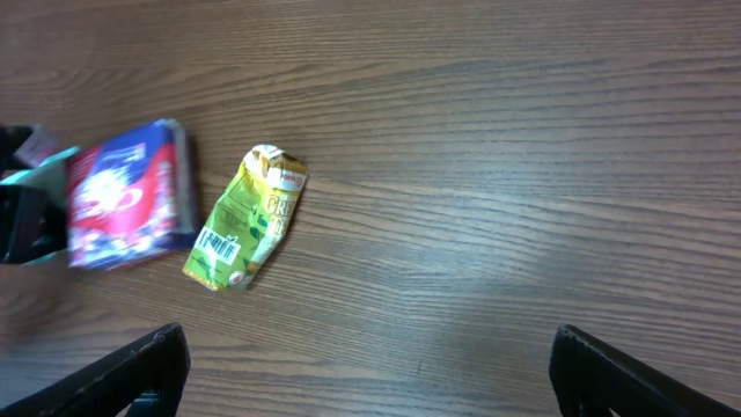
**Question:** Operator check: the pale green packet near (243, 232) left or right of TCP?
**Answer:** Left, that's it.

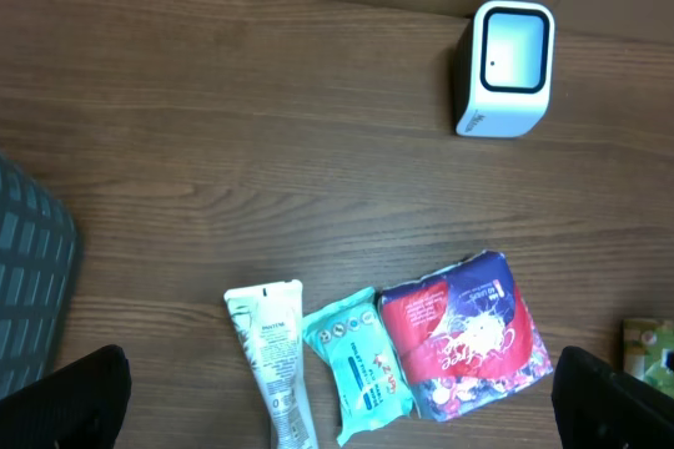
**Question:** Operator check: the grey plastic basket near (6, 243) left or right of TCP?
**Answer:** Left, that's it.

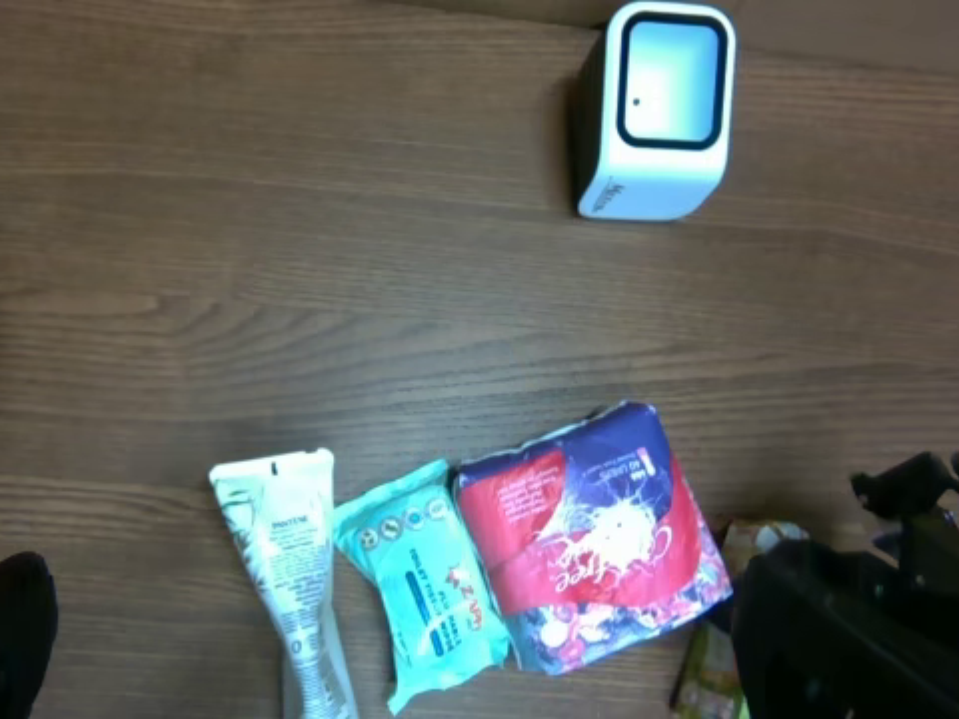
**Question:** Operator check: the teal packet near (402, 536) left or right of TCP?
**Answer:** Right, that's it.

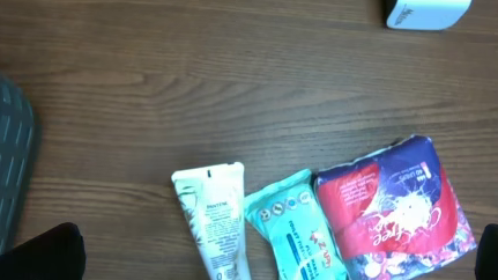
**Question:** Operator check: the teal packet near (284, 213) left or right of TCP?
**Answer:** Right, that's it.

